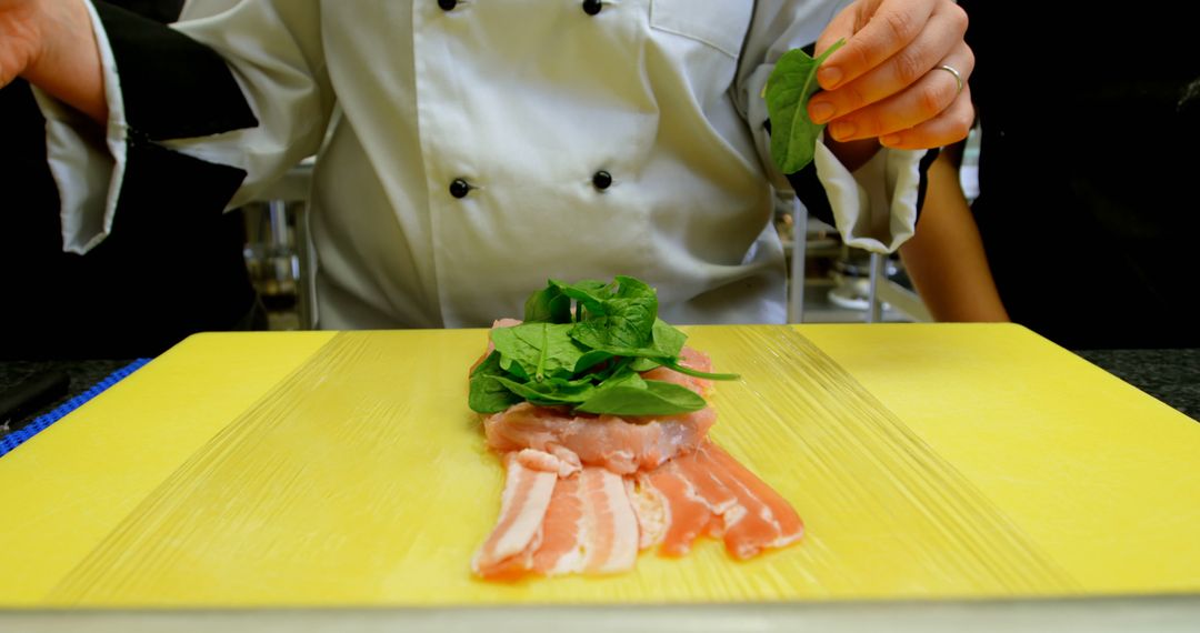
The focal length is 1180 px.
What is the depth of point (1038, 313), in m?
1.12
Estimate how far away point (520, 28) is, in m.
0.91
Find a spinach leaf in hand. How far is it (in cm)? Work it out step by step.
Location: (793, 108)
Edges: (786, 172), (799, 49)
Apparent size = sqrt((799 - 786)**2 + (172 - 49)**2) = 124 px
Actual size ~ 8.6 cm
Distance = focal length * actual size / apparent size = 1180 * 8.6 / 124 = 81.8 cm
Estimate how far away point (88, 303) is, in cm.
113.4
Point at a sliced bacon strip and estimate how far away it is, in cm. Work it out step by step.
Location: (516, 519)
Edges: (493, 575), (536, 470)
Apparent size = sqrt((536 - 493)**2 + (575 - 470)**2) = 113 px
Actual size ~ 5.9 cm
Distance = focal length * actual size / apparent size = 1180 * 5.9 / 113 = 61.6 cm
